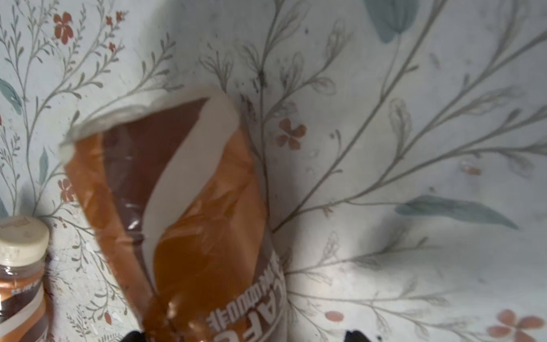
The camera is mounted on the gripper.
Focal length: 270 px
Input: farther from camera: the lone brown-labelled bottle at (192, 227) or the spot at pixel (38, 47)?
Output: I'd go with the spot at pixel (38, 47).
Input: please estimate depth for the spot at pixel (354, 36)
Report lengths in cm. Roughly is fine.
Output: The spot at pixel (354, 36) sits about 10 centimeters away.
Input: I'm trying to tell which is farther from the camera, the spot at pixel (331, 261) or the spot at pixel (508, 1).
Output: Looks like the spot at pixel (331, 261).
